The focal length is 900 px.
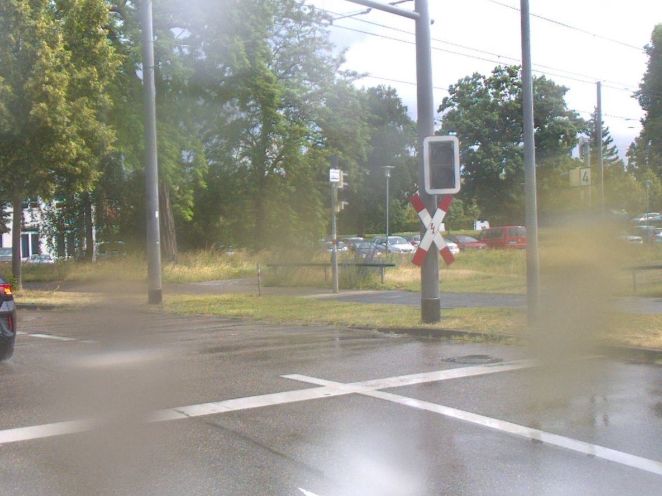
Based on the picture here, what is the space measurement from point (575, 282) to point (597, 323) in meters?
14.0

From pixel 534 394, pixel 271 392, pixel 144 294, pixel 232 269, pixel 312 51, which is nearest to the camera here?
pixel 534 394

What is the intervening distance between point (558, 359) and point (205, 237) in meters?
35.7

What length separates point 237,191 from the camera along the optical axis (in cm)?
4440

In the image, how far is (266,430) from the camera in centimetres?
734

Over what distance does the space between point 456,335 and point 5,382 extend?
6.87m

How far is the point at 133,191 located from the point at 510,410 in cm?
3937

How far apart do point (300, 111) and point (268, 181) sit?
3791mm

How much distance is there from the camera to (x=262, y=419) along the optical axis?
25.7ft

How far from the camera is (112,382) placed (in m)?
10.3

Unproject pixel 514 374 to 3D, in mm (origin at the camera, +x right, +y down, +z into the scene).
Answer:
(2096, 1372, 10430)

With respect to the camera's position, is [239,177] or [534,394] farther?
[239,177]

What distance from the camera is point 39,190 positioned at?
25716 millimetres

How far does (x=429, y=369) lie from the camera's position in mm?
10680

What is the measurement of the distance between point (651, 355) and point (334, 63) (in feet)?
115

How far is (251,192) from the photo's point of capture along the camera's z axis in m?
41.1

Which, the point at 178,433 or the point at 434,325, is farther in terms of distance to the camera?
the point at 434,325

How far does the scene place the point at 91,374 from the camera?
1149 centimetres

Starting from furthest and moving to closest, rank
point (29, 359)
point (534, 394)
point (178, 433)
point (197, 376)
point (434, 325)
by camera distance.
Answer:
1. point (434, 325)
2. point (29, 359)
3. point (197, 376)
4. point (534, 394)
5. point (178, 433)

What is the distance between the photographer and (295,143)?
42.6 metres

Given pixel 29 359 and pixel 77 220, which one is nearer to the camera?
pixel 29 359

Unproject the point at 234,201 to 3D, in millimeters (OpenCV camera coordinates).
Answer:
(-4703, -2145, 43654)

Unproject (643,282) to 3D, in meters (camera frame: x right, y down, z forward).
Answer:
(9.14, 0.97, 26.87)
